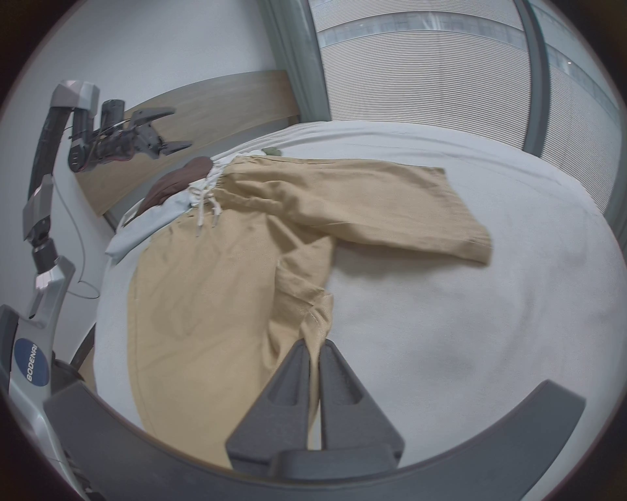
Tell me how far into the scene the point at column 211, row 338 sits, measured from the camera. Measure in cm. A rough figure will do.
12 cm
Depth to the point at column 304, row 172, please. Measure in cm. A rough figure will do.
26 cm
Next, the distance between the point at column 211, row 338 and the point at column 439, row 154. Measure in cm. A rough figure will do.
52 cm
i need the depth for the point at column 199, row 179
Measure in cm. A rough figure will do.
43 cm
